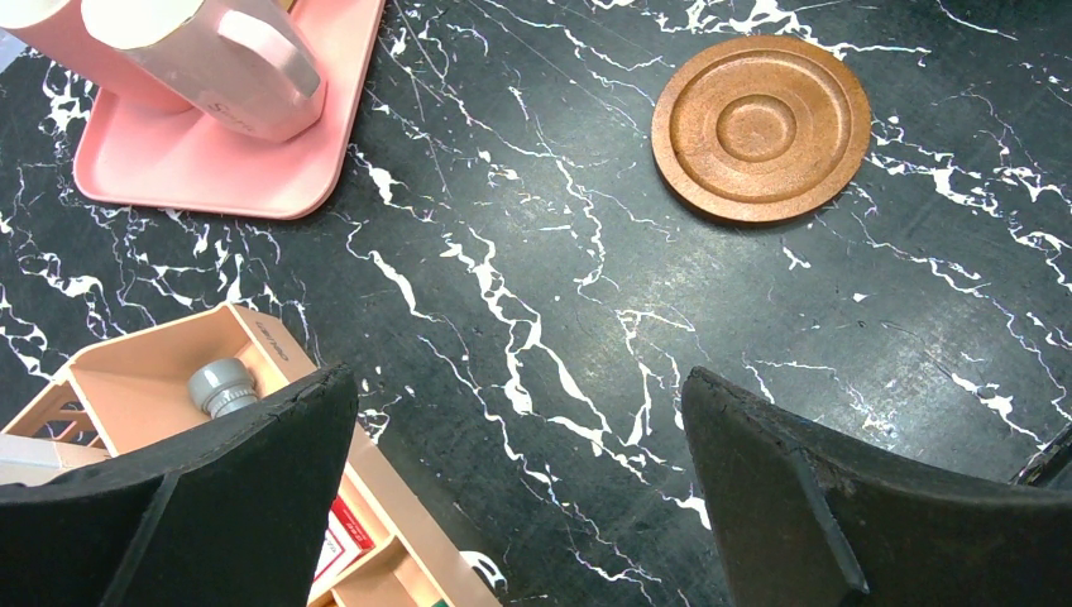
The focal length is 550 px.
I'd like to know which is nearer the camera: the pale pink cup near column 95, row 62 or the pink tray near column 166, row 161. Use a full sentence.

From the camera's viewpoint, the closer of the pale pink cup near column 95, row 62 and the pink tray near column 166, row 161 is the pale pink cup.

